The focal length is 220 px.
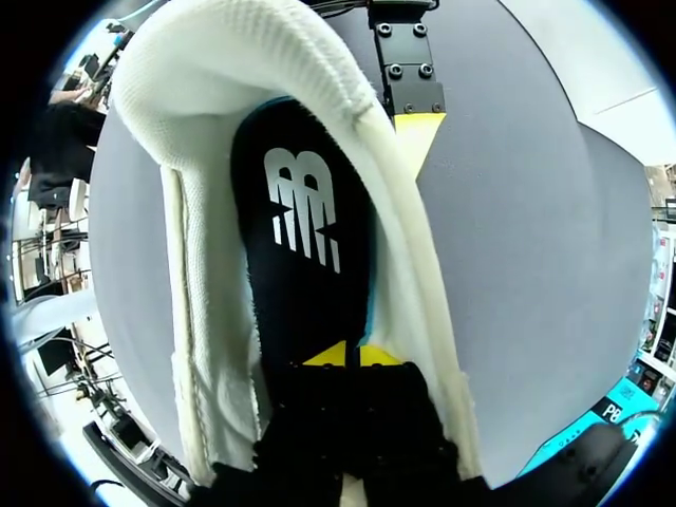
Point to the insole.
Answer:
[301,243]

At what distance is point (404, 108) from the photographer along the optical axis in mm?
64

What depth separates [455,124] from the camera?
113 millimetres

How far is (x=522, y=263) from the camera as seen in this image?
120 mm

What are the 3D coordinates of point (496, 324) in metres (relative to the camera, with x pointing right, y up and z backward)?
(0.099, -0.045, -0.126)

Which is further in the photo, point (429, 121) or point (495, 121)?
point (495, 121)

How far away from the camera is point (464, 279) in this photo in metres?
0.124

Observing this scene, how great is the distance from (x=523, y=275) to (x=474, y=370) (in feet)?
0.252

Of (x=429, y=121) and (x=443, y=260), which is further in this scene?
(x=443, y=260)

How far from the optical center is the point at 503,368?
0.130 meters

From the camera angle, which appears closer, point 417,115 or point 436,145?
point 417,115

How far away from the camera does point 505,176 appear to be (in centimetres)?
11.4

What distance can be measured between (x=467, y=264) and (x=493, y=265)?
2.0 centimetres

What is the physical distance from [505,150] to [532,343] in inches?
5.85

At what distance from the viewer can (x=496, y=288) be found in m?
0.124

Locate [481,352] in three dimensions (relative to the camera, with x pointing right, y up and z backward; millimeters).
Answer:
(90, -66, -129)

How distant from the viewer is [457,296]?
126 millimetres

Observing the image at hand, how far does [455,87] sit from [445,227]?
0.105 m
